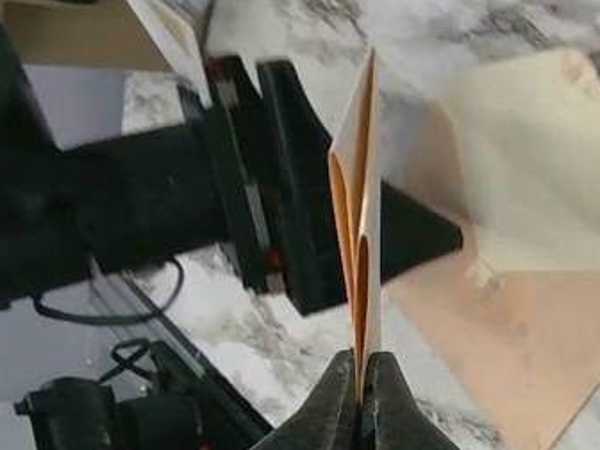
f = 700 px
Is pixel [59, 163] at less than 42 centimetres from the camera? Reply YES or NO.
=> YES.
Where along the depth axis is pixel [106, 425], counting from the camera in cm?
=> 54.5
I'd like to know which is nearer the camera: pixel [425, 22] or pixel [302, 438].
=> pixel [302, 438]
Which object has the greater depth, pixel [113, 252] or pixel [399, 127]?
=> pixel [399, 127]
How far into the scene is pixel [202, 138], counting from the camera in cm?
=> 29.3
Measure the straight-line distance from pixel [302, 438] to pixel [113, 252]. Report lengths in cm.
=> 21.5
